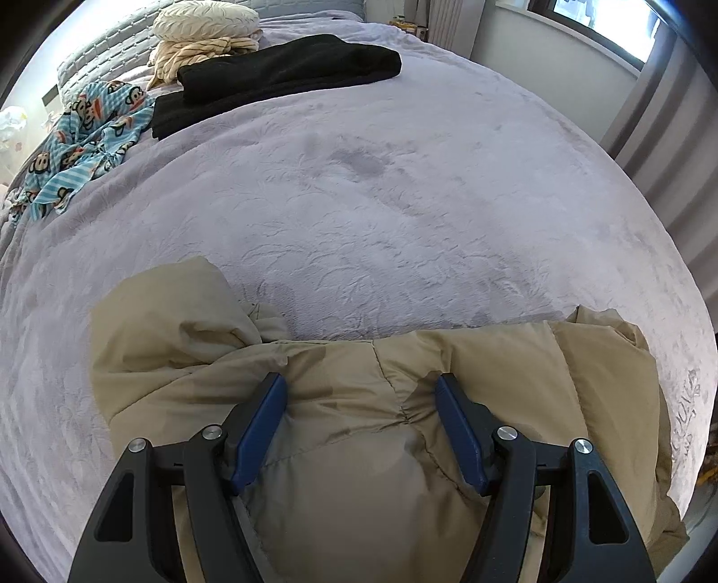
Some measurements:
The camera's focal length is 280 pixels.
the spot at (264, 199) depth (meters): 0.250
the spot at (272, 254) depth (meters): 0.222
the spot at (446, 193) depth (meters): 0.263
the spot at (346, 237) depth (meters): 0.233
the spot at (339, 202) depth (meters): 0.251
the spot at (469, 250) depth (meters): 0.232
